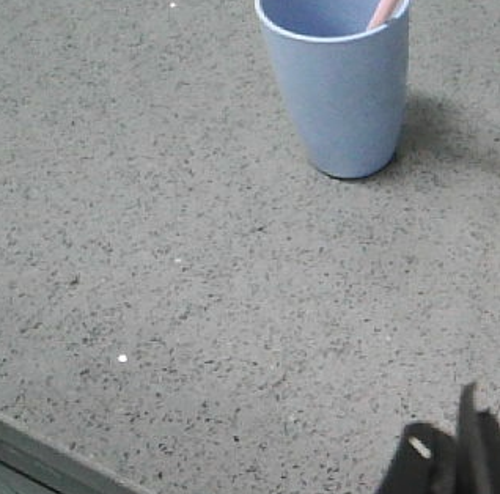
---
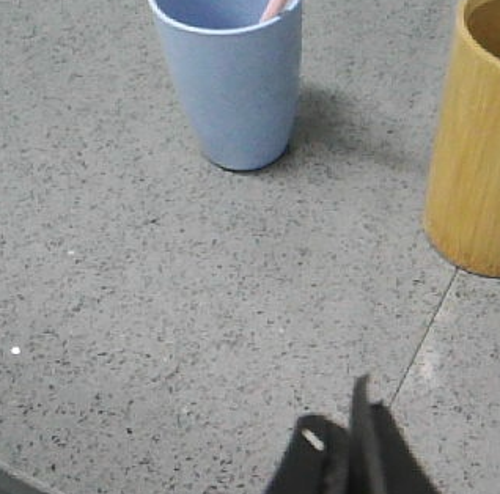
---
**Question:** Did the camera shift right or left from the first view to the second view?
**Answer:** right

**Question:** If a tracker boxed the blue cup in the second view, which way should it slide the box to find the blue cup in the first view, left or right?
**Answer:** right

